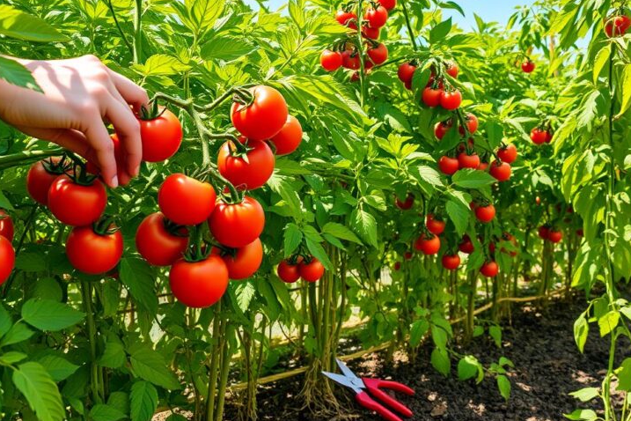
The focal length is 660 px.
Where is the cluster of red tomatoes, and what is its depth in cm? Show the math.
Pixel: (223, 210)
Edge pixels: (174, 295), (280, 94)
Span in the image = √((280 - 174)² + (295 - 94)²) = 227 px
True span ≈ 21.5 cm
Depth = focal length × true span / span in the image = 660 × 21.5 / 227 = 62.5 cm
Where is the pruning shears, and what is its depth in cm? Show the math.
Pixel: (373, 393)
Edge pixels: (324, 371), (412, 415)
Span in the image = √((412 - 324)² + (415 - 371)²) = 98 px
True span ≈ 20.8 cm
Depth = focal length × true span / span in the image = 660 × 20.8 / 98 = 140.1 cm
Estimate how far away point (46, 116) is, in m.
0.533
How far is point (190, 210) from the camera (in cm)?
58.7
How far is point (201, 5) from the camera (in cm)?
72.0
